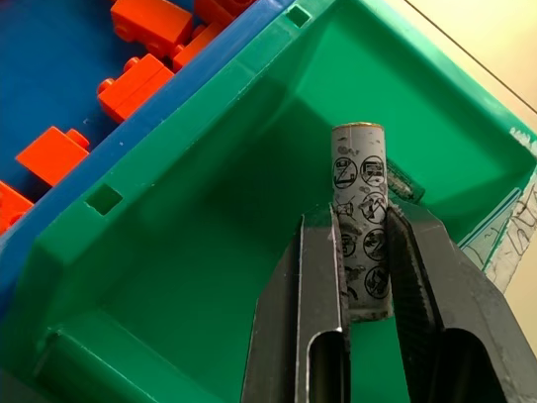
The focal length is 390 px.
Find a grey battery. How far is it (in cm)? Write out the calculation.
Pixel: (358, 187)
Edges: (358, 123), (365, 318)
Size in pixels = sqrt((365 - 358)^2 + (318 - 123)^2) = 195 px
True size: about 4.9 cm
Depth = focal length * true size / size in pixels = 390 * 4.9 / 195 = 9.8 cm
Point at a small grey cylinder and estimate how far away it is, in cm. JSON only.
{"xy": [403, 182], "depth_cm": 19.4}
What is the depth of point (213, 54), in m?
0.13
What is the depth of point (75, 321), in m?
0.12
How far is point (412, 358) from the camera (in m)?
0.07
